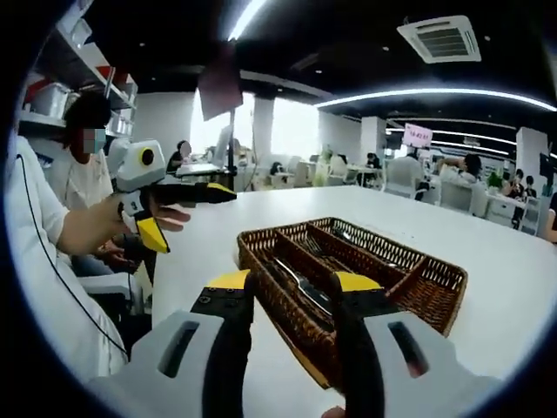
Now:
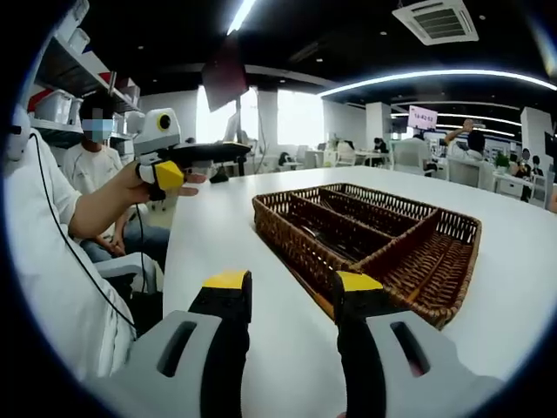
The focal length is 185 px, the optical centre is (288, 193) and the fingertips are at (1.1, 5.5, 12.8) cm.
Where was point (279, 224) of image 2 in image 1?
[262, 275]
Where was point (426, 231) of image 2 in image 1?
[411, 281]
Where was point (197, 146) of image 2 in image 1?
[183, 184]
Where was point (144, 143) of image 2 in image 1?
[126, 181]
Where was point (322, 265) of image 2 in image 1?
[303, 319]
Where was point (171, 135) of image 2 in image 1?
[154, 170]
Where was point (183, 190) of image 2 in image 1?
[168, 224]
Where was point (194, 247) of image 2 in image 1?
[180, 284]
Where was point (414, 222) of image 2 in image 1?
[400, 276]
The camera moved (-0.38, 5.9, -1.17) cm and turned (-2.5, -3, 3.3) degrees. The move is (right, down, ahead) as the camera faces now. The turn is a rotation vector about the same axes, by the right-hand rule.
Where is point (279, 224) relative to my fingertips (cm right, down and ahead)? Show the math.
In image 1: (262, 275)
Lens distortion: too large to triangulate
Depth ≈ 24.2 cm
Right of the camera = (x - centre x) × depth / focal length = (279 - 288) × 24.2 / 185 = -1.2 cm
Down from the camera = (y - centre y) × depth / focal length = (224 - 193) × 24.2 / 185 = 4.1 cm
Offset = (right, down, depth) - fingertips = (-1.2, 4.1, 24.2) - (1.1, 5.5, 12.8) = (-2.3, -1.4, 11.4) cm
Is that point where the fingertips would close? no
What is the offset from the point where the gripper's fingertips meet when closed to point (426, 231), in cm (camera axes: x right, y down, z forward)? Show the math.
In image 1: (411, 281)
Lens distortion: too large to triangulate
Depth ≈ 22.8 cm
Right of the camera ≈ 21.9 cm
Down from the camera ≈ 5.9 cm
Offset = (right, down, depth) - fingertips = (21.9, 5.9, 22.8) - (1.1, 5.5, 12.8) = (20.8, 0.4, 10.0) cm
Is that point where the fingertips would close? no
